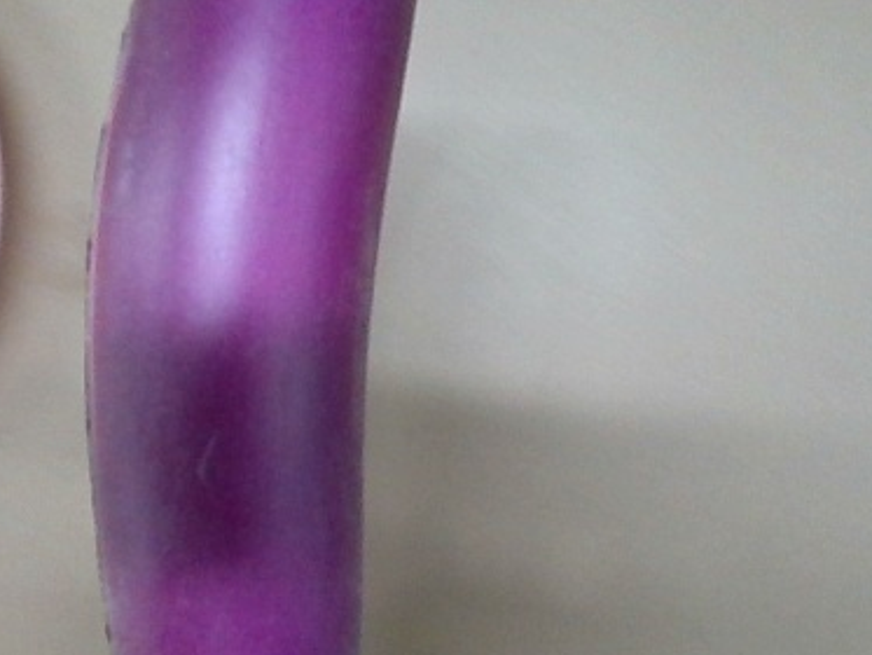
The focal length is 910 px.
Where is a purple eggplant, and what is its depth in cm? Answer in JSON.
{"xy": [265, 45], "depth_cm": 8.8}
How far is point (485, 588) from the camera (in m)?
0.288
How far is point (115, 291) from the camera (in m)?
0.097
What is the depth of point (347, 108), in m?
0.090
